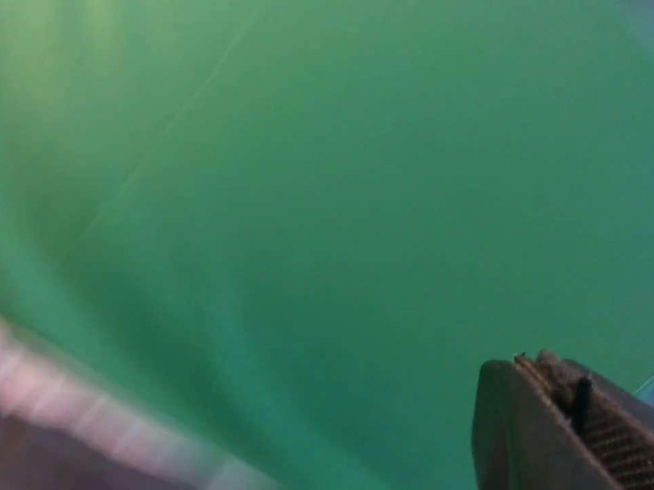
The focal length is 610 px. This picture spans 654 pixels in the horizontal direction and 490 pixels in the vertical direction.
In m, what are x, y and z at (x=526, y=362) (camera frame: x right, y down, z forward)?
(0.036, 0.021, 0.114)

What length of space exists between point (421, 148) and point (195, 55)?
0.26m

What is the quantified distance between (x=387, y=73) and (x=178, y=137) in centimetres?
22.7

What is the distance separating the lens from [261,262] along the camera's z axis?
67.4 centimetres

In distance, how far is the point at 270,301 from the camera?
0.69m

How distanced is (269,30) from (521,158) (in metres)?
0.32

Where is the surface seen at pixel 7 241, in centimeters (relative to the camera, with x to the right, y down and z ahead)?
(-32.6, -0.4, 61.4)

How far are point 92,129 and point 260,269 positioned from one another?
0.22 meters

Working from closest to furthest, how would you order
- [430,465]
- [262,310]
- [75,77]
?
[75,77], [262,310], [430,465]

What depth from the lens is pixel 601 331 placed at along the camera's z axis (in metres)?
0.80

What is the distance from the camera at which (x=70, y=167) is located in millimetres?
606

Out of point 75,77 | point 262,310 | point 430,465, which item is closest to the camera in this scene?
point 75,77

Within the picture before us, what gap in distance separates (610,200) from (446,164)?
0.21 meters

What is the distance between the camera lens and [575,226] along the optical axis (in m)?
0.75

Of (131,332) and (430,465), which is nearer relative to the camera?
(131,332)

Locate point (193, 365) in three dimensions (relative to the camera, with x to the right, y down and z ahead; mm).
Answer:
(-152, 137, 694)

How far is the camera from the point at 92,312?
65.4cm

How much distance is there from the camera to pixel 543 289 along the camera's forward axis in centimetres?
76.1

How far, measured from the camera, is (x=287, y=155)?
2.124 ft

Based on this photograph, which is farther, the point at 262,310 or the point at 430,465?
the point at 430,465

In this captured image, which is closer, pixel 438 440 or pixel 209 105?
pixel 209 105

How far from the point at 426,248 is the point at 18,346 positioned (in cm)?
45.9

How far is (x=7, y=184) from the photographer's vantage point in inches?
23.58
